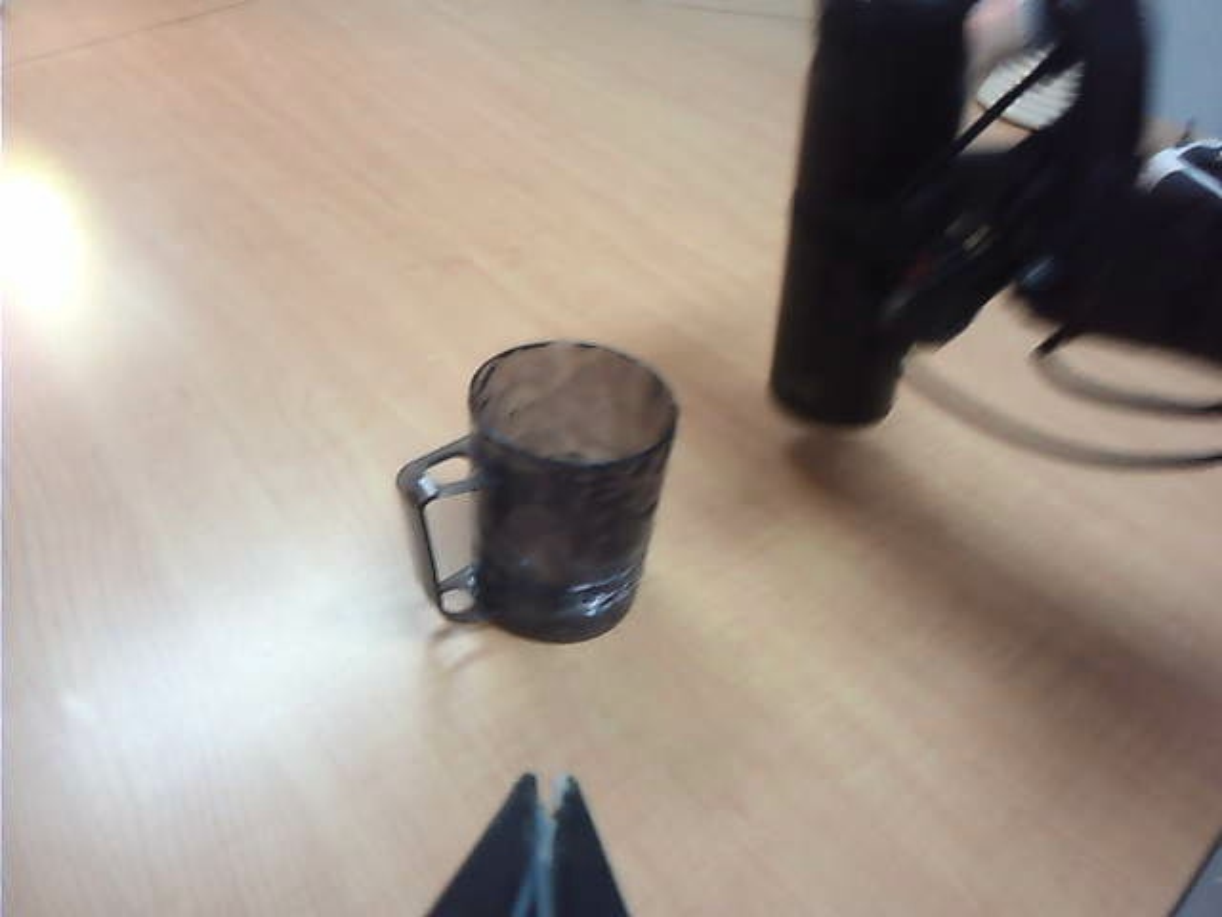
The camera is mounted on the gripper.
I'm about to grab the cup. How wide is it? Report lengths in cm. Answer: About 8.9cm.
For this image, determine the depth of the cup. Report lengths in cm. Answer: Roughly 29.2cm from the viewpoint.
